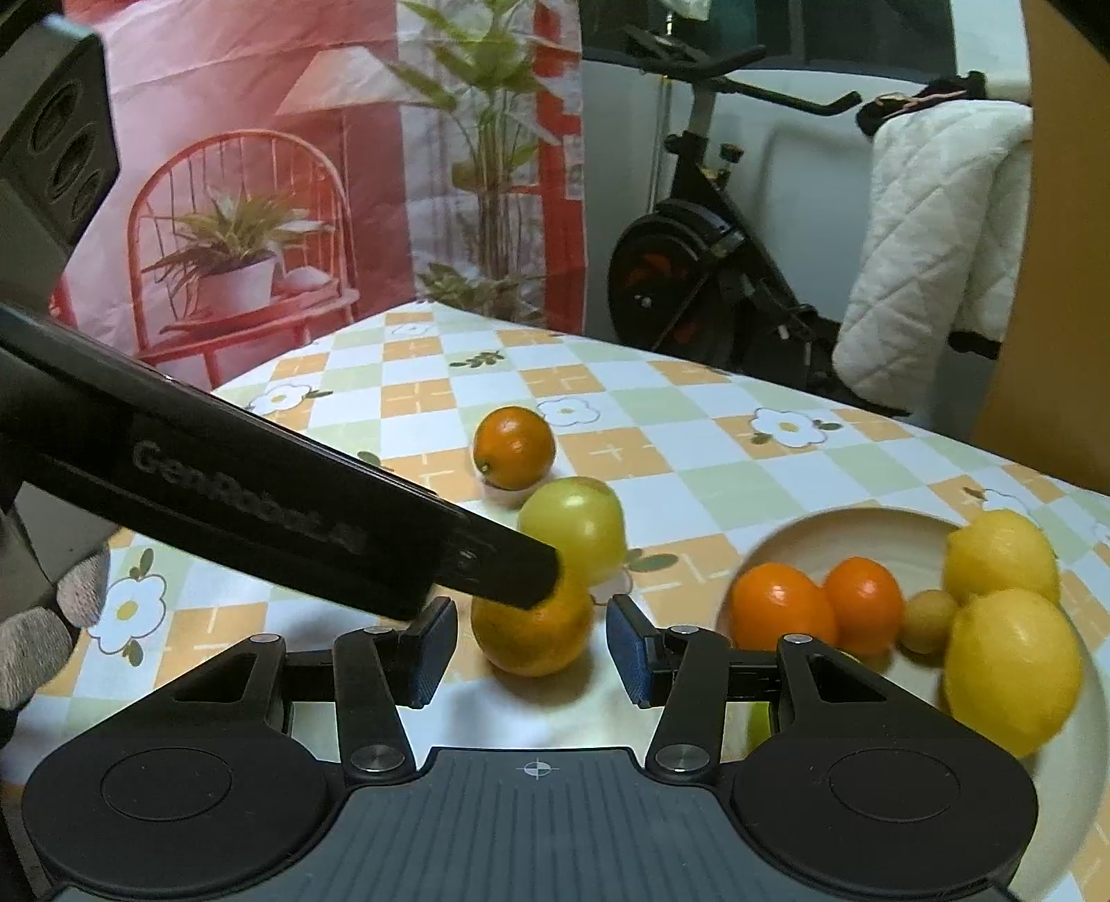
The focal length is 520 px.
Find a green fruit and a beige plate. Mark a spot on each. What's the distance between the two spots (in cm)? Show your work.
Green fruit: pixel (576, 515), depth: about 19.4 cm
Beige plate: pixel (903, 540), depth: about 20.1 cm
Gap in the image plane: about 16.2 cm
Depth gap = 20.1 - 19.4 = 0.7 cm
Total distance = sqrt(gap in the image plane^2 + depth gap^2) = sqrt(16.2^2 + 0.7^2) = 16.2 cm
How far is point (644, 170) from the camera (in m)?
1.322
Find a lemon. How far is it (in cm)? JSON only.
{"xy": [972, 565], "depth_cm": 15.2}
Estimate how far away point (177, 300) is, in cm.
69.5
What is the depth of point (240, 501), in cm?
6.0
